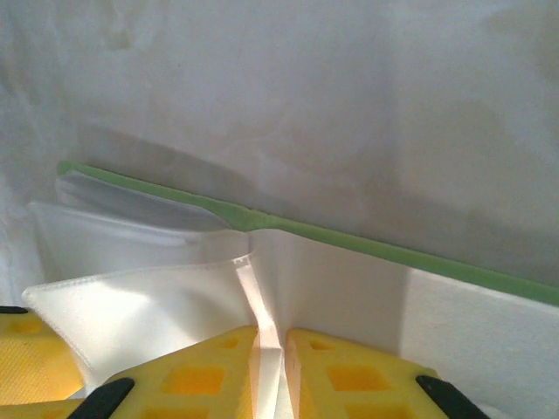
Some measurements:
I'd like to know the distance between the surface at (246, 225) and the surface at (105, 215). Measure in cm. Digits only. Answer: 5.5
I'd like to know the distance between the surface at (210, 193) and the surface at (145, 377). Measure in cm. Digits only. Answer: 4.8
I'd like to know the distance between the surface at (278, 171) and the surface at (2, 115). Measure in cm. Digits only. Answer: 13.8
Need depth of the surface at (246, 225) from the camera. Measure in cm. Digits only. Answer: 9.0
